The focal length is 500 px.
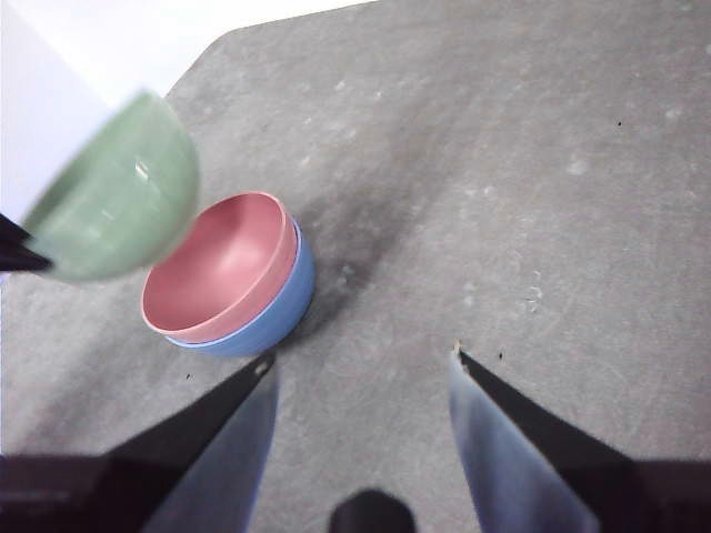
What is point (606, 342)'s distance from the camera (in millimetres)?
338

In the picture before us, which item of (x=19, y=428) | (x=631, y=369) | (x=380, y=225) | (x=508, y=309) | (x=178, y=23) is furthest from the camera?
(x=178, y=23)

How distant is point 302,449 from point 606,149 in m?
0.353

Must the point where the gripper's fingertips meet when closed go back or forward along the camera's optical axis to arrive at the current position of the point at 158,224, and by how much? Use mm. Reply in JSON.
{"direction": "forward", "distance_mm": 203}

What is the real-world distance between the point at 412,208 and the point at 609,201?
17.2cm

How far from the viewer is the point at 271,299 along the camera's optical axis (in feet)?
1.231

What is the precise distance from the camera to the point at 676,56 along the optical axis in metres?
0.457

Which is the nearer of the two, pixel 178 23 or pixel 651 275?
pixel 651 275

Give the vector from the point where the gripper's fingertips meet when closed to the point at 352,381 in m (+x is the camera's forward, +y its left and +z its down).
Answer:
(0.271, 0.009, 0.068)

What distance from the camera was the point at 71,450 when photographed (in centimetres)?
49.4

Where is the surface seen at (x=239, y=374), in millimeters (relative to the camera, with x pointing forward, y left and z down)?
(111, 28, 24)

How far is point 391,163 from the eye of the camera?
54.3 cm

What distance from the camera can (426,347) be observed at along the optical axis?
39.4 centimetres

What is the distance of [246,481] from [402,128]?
0.513 metres

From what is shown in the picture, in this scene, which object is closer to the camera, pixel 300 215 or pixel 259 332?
pixel 259 332

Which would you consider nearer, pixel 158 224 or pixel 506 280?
pixel 158 224

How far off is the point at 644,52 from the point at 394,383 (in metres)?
0.391

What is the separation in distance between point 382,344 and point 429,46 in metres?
0.426

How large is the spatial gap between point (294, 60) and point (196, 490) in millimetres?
799

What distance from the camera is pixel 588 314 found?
13.95 inches

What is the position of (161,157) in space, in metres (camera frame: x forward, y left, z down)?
(0.331, 0.134, -0.071)

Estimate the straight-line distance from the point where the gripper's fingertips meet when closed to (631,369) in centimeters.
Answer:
25.7

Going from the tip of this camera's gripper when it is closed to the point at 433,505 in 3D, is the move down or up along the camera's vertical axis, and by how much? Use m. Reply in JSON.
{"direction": "down", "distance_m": 0.130}

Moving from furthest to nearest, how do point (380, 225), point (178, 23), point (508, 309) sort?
point (178, 23) > point (380, 225) > point (508, 309)

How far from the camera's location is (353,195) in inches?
21.20

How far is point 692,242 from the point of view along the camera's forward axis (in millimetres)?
352

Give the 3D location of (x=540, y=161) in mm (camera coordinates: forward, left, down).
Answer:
(454, -159, -93)
